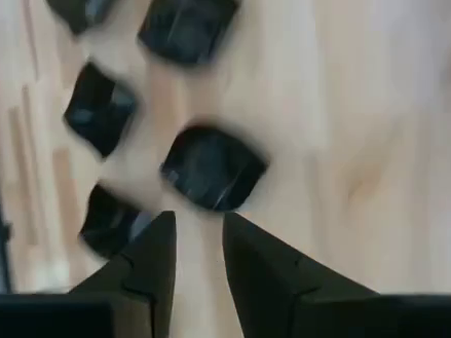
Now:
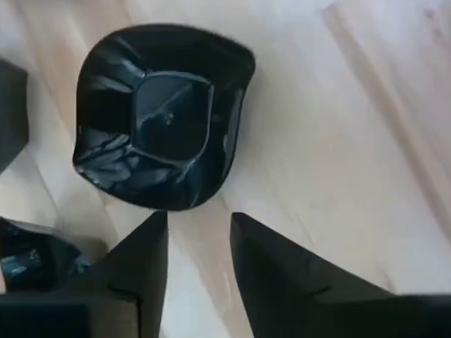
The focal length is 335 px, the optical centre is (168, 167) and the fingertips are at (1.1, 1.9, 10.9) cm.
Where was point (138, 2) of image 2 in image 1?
[222, 100]
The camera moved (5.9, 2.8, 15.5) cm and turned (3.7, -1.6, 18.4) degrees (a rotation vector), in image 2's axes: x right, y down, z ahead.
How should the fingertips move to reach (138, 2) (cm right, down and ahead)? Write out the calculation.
In image 1: (222, 100)
Lens distortion: small
With the camera's turn undone = (222, 100) rotated by (-3.7, 1.6, -18.4) degrees = (210, 107)
Shift in y = 107 - 2 = 105 px
Pixels from centre = 107 - 167 = -60 px
Depth = (focal length · move down - pixels from centre · move ahead) / shift = (335 · 2.8 - (-60) · 15.5) / 105 = (938 - (-930)) / 105 = 1868 / 105 = 17.8 cm
Right of the camera = (x - centre x) · depth / focal length = (138 - 168) · 17.8 / 335 = -1.6 cm
Down from the camera = (y - centre y) · depth / focal length = (2 - 167) · 17.8 / 335 = -8.8 cm
Offset = (right, down, depth) - fingertips = (-1.6, -8.8, 17.8) - (1.1, 1.9, 10.9) = (-2.7, -10.7, 6.9) cm
Between the fingers? no
